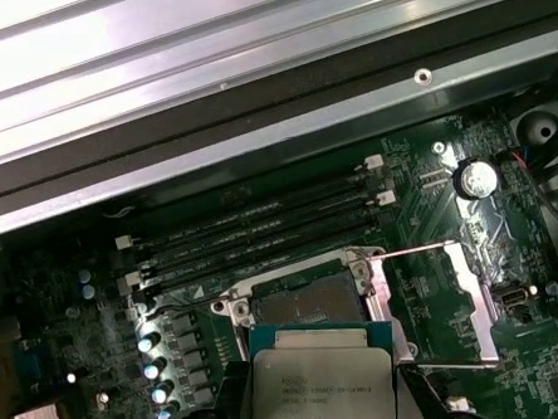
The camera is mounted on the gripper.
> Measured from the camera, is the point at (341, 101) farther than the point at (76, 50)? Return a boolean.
false
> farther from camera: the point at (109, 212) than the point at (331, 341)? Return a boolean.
true
